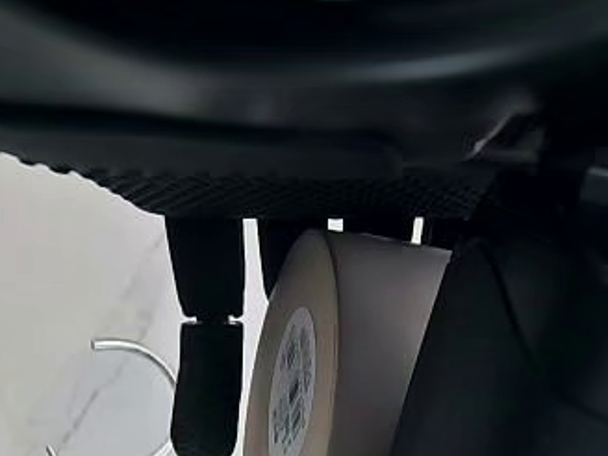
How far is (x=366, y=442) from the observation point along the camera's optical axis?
81 millimetres

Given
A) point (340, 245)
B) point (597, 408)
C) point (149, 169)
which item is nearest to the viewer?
point (597, 408)

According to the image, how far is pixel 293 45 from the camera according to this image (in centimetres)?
5.1

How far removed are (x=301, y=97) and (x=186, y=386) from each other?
0.114 m

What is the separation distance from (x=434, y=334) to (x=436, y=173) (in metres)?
0.024

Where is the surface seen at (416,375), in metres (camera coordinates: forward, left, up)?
(0.073, -0.015, -0.020)

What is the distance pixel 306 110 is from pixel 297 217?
0.169 ft

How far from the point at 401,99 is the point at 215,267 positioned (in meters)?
0.095

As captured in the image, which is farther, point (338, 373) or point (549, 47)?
point (338, 373)

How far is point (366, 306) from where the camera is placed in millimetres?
90

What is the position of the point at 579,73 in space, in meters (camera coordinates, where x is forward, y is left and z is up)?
(0.051, -0.025, 0.014)

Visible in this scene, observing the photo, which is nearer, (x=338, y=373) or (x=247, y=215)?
(x=338, y=373)

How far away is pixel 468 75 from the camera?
52 mm

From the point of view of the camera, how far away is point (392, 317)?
8.8 cm

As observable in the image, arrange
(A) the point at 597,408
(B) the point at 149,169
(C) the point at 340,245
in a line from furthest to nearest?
(C) the point at 340,245 > (B) the point at 149,169 > (A) the point at 597,408

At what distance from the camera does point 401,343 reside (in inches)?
3.37

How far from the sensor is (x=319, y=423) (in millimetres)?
86

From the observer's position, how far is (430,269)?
0.314 ft

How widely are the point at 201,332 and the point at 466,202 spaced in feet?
0.284

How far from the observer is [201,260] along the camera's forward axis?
0.140m

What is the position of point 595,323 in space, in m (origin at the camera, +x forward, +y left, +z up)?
(0.050, -0.027, -0.009)

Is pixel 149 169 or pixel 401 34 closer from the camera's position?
pixel 401 34

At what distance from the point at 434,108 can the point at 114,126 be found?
1.37 inches
